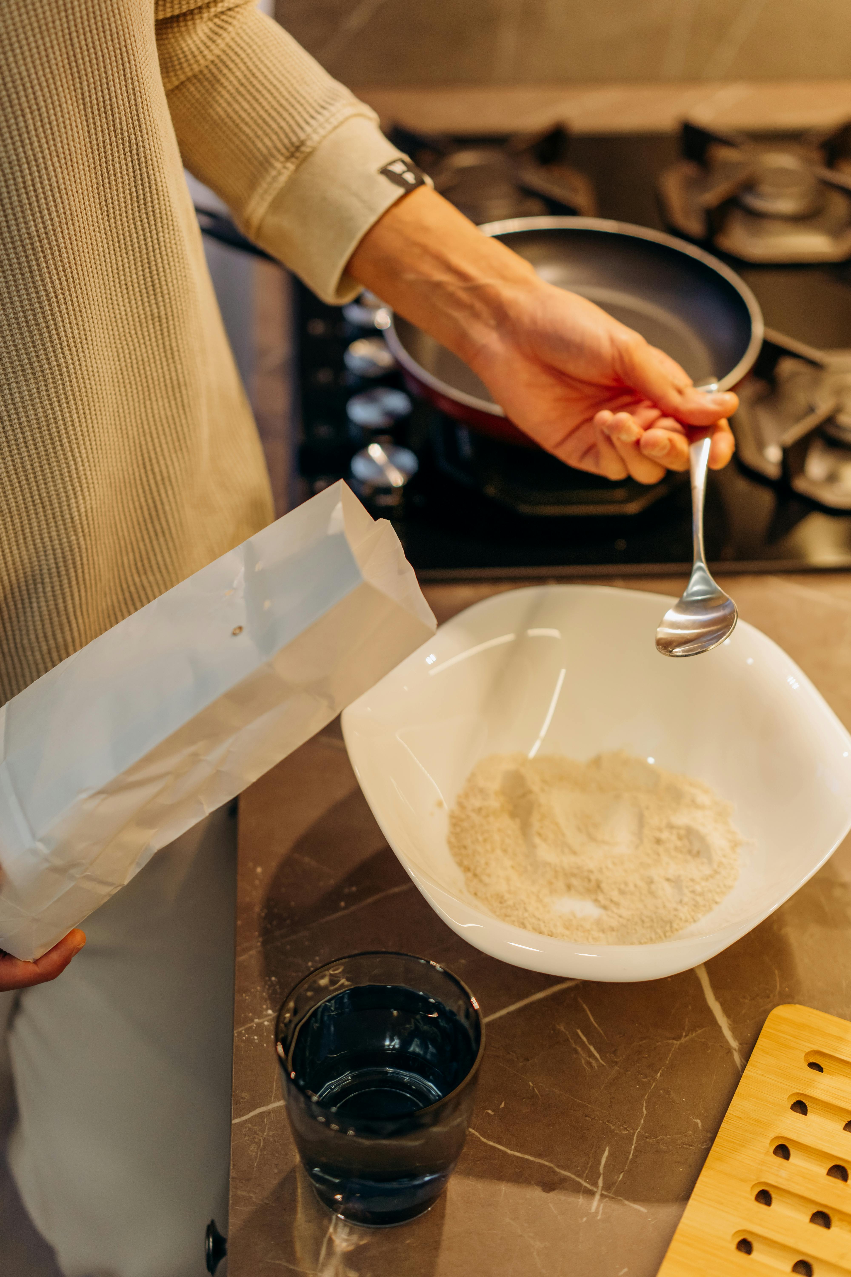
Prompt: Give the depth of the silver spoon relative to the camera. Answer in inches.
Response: 29.5 inches

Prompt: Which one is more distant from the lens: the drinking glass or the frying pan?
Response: The frying pan

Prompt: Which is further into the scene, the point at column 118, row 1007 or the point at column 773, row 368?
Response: The point at column 773, row 368

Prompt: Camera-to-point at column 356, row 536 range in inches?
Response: 22.0 inches

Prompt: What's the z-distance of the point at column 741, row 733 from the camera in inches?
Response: 28.9 inches

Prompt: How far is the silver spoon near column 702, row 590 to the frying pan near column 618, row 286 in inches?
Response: 12.8 inches

